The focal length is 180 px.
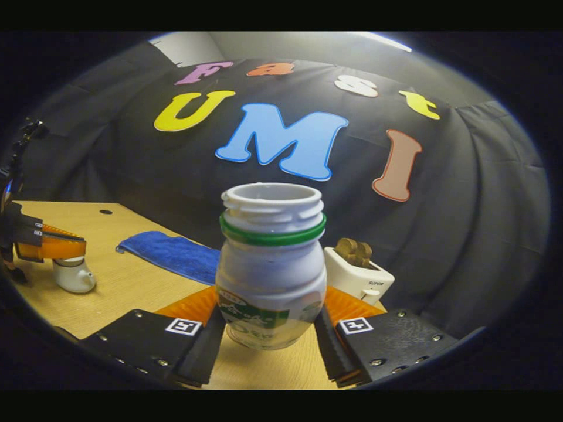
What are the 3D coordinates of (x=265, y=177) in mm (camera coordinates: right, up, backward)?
(-43, 106, -494)

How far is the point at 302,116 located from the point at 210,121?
0.997 feet

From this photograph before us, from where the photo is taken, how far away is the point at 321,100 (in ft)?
1.560

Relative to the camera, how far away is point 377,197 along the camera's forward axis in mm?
484

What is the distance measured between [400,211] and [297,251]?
0.565 metres

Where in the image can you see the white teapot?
(73, 276)

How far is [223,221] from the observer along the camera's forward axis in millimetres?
77

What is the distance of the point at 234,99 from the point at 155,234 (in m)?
0.578

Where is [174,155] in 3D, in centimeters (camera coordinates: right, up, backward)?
(-36.1, 23.1, -50.4)

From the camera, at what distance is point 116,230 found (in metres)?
0.340

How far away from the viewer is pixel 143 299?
179 millimetres

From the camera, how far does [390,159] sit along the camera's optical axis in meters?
0.474

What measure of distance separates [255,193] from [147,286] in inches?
11.77

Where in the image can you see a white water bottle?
[271,263]

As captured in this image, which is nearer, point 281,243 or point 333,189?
point 281,243

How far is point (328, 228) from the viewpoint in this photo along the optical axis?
496 mm

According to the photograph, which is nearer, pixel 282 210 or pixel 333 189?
pixel 282 210

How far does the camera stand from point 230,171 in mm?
497

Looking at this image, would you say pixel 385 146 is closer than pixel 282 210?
No
